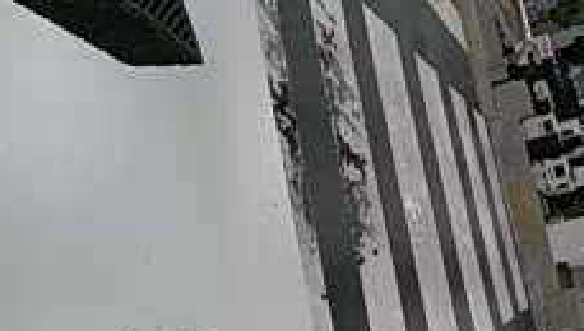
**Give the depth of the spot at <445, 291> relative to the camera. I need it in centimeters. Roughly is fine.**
It's about 339 centimeters away.

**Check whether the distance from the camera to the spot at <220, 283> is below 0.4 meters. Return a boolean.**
False

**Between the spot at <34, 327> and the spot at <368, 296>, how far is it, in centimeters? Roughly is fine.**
My estimate is 220 centimeters.

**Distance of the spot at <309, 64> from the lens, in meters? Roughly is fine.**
The depth is 2.58 meters.

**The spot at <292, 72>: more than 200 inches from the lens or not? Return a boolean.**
False

